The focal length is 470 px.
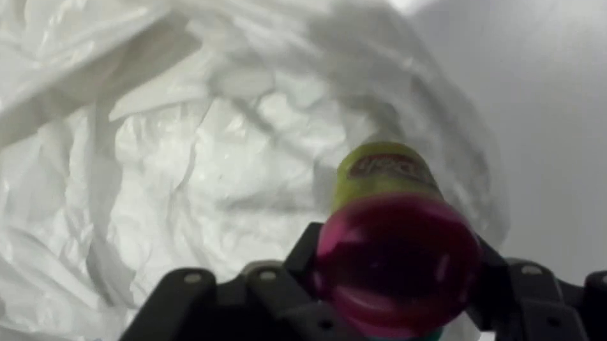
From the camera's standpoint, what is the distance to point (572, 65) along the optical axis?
25.5cm

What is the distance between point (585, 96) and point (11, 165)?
317 millimetres

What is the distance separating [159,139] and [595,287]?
232 mm

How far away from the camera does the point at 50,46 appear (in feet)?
0.604

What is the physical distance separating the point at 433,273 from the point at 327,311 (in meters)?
0.051

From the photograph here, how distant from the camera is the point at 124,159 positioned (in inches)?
11.14

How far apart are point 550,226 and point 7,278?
33.4 cm

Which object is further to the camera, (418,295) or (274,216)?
(274,216)

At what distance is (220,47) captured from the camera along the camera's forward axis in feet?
0.681

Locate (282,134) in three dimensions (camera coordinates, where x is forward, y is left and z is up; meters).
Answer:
(0.280, 0.013, 0.022)

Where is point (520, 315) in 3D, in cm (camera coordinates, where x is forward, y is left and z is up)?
(9.8, -4.5, -3.0)

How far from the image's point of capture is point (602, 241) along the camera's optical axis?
30.1cm

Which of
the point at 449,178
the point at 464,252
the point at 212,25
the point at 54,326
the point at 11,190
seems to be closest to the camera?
the point at 464,252

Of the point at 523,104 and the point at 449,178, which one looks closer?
the point at 449,178

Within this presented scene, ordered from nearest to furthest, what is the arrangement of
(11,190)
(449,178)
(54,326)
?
(449,178)
(11,190)
(54,326)

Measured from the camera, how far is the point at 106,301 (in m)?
0.310

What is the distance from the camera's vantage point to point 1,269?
272 mm

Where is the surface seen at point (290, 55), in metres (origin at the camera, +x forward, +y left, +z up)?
(0.205, 0.006, 0.050)

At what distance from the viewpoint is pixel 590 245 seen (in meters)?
0.303

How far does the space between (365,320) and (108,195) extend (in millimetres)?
216

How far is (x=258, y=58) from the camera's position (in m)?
0.207

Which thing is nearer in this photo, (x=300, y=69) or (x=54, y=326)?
(x=300, y=69)

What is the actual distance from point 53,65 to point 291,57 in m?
0.096
